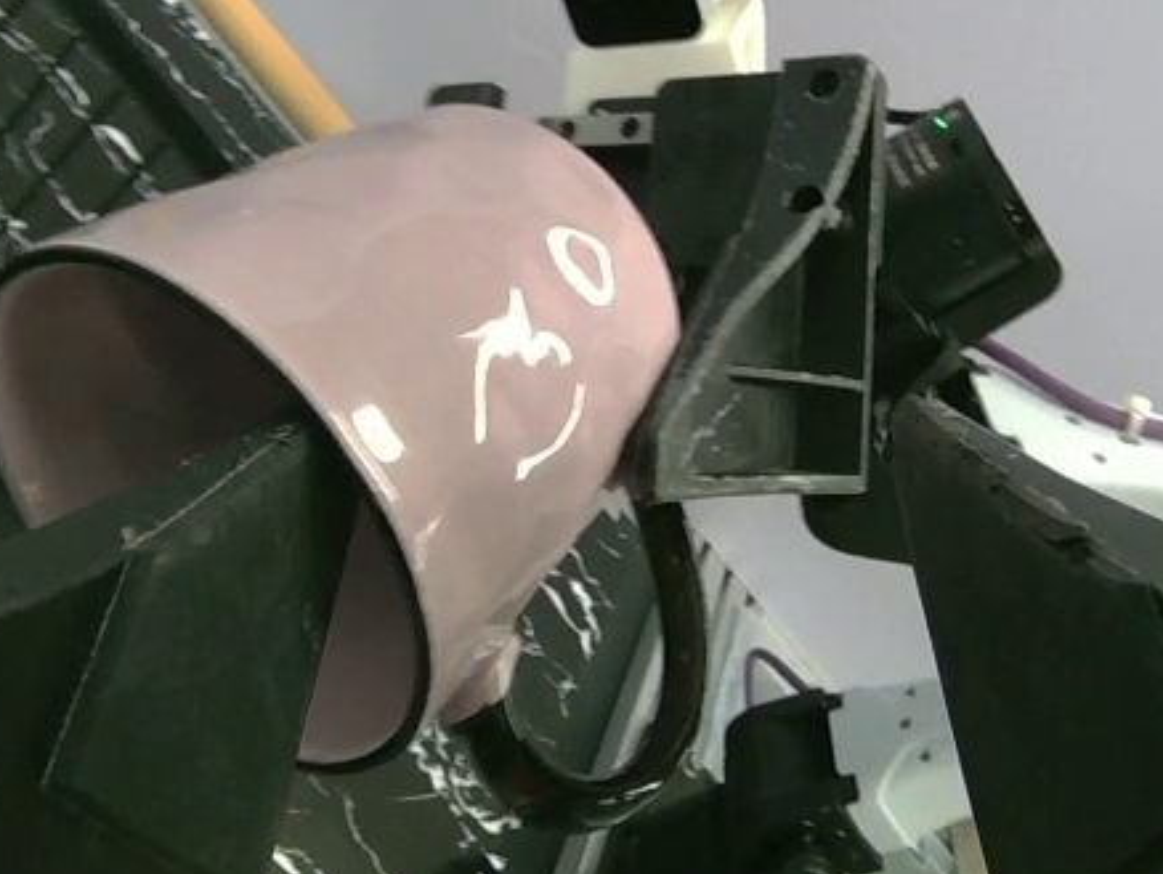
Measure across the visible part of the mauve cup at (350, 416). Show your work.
Physical size ~ 8.8 cm
Edges: (260, 164), (460, 719)
Size in pixels = sqrt((460 - 260)**2 + (719 - 164)**2) = 590 px
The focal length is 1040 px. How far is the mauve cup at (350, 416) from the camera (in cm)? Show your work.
Depth = focal length * physical size / size in pixels = 1040 * 8.8 / 590 = 15.5 cm
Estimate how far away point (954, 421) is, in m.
0.130
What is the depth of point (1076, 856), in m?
0.088
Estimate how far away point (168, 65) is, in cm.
66.7
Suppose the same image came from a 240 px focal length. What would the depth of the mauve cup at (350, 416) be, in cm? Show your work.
Depth = focal length * physical size / size in pixels = 240 * 8.8 / 590 = 3.6 cm
